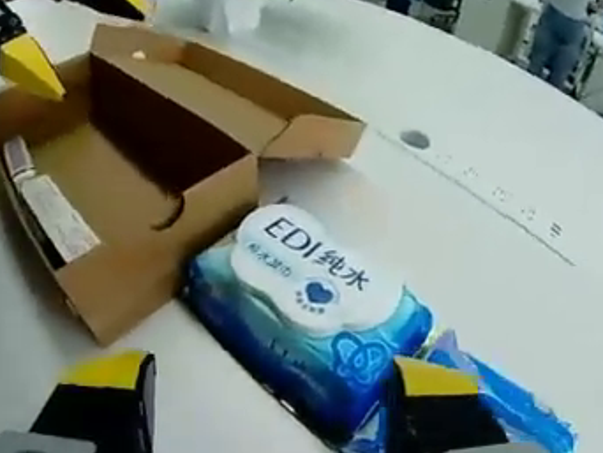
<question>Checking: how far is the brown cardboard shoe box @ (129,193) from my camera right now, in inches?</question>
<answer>The brown cardboard shoe box @ (129,193) sits about 12.8 inches away.</answer>
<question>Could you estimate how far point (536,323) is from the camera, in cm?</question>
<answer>I'd say 28.0 centimetres.</answer>
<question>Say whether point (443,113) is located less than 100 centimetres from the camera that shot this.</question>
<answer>Yep.</answer>
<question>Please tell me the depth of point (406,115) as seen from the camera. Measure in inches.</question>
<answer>Point (406,115) sits about 19.4 inches away.</answer>
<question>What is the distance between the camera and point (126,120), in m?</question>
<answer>I'd estimate 0.353 metres.</answer>
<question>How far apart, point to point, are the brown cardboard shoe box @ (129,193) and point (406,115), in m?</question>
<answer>That's roughly 0.375 metres.</answer>
